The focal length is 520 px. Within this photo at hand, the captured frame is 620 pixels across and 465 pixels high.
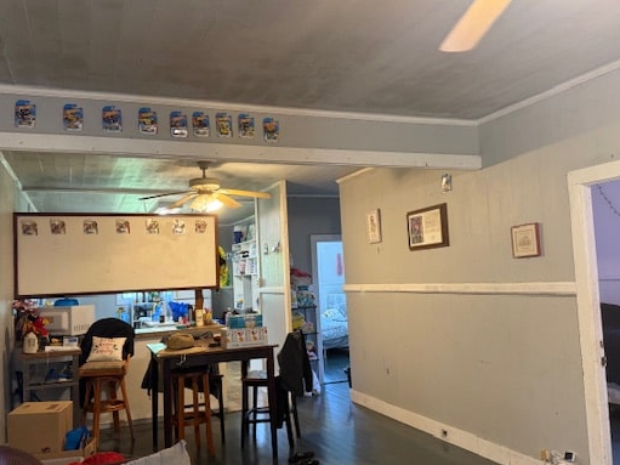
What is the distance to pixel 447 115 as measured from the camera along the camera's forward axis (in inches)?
154

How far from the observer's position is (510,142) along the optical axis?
12.7ft

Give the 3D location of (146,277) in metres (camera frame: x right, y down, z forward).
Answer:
(-1.78, 0.49, 5.61)

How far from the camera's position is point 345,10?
2237 millimetres

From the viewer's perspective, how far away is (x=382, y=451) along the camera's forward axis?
4241mm

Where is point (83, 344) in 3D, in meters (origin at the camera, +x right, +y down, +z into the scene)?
(-2.14, 1.05, 4.82)

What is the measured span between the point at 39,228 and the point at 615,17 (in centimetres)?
501

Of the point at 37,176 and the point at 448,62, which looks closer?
the point at 448,62

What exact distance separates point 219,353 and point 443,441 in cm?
206

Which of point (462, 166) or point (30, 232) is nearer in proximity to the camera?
point (462, 166)

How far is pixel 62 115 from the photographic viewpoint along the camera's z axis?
2.93 metres

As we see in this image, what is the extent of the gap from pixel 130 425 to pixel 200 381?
30.7 inches

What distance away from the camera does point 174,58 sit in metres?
2.63

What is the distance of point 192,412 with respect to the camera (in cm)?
494

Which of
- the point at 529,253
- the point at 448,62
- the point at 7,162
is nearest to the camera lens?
the point at 448,62

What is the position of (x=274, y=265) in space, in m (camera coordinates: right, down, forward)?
(-0.45, 0.42, 6.59)

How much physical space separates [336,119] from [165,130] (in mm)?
1167

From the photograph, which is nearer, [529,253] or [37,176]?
[529,253]

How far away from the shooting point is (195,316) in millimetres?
5771

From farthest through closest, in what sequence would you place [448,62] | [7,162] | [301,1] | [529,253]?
[7,162]
[529,253]
[448,62]
[301,1]

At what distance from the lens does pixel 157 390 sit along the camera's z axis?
4606mm

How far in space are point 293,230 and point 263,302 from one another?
1.08 m

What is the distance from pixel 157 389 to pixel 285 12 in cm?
357
